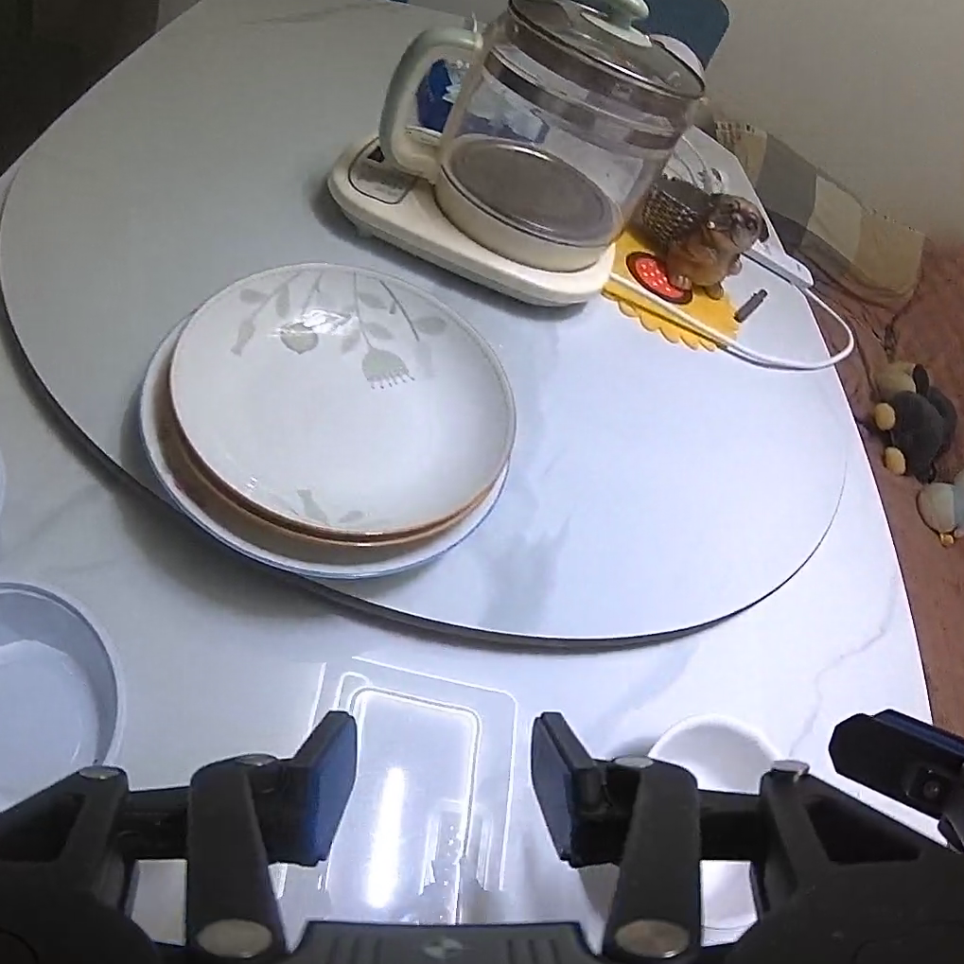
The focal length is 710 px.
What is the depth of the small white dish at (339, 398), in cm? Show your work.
True span ≈ 18.3 cm
Opposite edges: (171, 364), (512, 441)
Span in pixels = √((512 - 171)² + (441 - 364)²) = 350 px
Distance from the camera = focal length × true span / span in pixels = 710 × 18.3 / 350 = 37.1 cm
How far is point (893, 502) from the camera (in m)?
1.259
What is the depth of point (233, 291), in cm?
36.2
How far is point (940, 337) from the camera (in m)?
1.515
